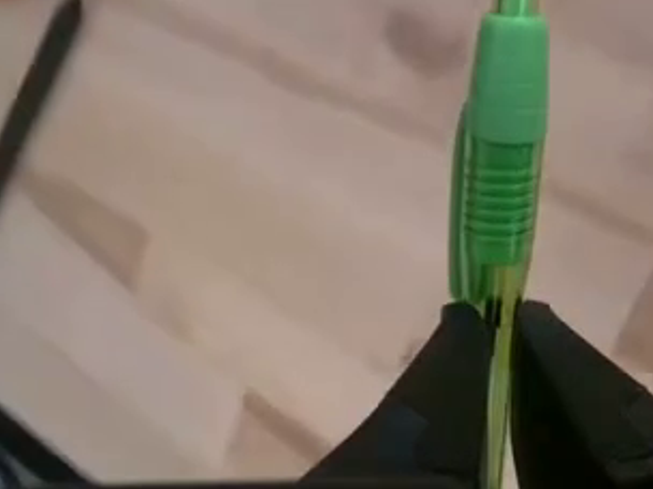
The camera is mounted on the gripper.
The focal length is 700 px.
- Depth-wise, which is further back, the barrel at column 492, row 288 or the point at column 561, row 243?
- the point at column 561, row 243
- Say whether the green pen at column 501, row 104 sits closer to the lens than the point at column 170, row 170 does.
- yep
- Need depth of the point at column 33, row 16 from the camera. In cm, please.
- 33.1 centimeters
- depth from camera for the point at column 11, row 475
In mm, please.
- 387 millimeters
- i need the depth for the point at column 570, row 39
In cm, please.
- 20.6 centimeters
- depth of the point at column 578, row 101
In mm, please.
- 208 millimeters
